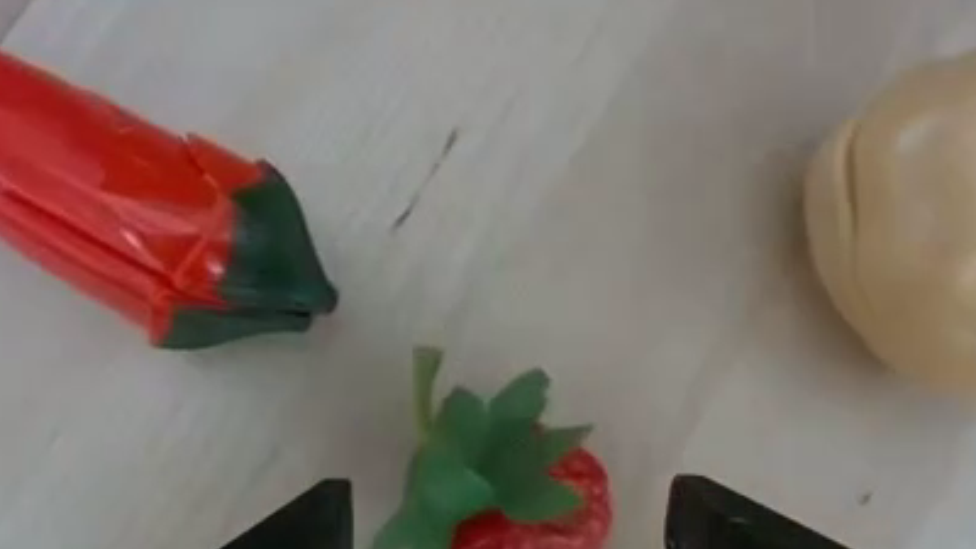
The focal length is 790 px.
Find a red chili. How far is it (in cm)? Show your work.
Location: (71, 174)
Edge pixels: (39, 264), (109, 100)
Size in the image = √((109 − 39)² + (264 − 100)²) = 178 px
True size ≈ 2.5 cm
Distance = focal length × true size / size in the image = 790 × 2.5 / 178 = 11.1 cm
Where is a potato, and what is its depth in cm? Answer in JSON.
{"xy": [972, 218], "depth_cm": 11.5}
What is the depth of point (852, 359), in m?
0.147
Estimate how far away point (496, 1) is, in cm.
14.0
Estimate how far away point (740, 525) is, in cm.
8.6
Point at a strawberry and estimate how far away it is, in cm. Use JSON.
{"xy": [513, 503], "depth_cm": 11.0}
